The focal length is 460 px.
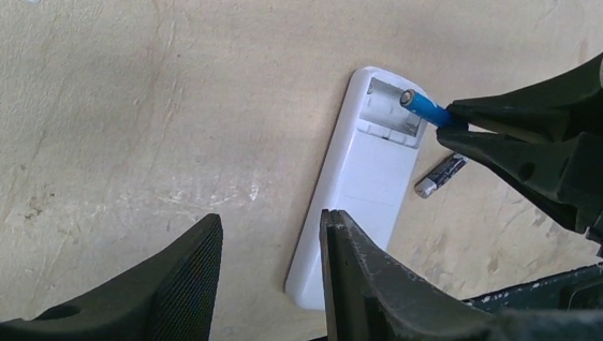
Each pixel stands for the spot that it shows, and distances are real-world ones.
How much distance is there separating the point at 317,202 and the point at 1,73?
15.1 cm

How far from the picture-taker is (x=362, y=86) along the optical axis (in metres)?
0.232

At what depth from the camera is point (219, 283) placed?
0.771 feet

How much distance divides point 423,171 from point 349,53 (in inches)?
3.82

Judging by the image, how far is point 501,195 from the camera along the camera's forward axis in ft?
1.138

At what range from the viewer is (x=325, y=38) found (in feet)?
0.752

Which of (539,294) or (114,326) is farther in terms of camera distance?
(539,294)

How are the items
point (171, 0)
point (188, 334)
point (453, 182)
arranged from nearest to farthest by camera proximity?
point (188, 334)
point (171, 0)
point (453, 182)

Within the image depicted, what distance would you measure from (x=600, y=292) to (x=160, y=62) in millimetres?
477

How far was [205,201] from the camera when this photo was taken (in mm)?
218

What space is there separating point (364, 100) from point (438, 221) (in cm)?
12.2

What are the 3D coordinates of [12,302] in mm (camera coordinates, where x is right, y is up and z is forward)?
(-115, -53, 185)

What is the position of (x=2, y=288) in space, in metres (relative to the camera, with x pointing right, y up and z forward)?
(-0.117, -0.046, 0.182)

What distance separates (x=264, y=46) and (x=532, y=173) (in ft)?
0.415

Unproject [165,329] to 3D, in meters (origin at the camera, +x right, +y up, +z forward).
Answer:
(-0.023, -0.027, 0.081)

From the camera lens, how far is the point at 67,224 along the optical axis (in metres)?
0.188

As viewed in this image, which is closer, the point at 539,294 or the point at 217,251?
the point at 217,251

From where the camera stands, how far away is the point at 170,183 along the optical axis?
0.207 m

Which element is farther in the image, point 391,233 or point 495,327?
point 391,233

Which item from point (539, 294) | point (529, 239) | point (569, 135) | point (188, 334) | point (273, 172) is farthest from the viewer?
point (539, 294)

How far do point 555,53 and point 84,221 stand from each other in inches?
13.15

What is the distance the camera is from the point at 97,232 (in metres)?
0.196

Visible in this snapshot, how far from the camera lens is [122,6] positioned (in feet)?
0.580
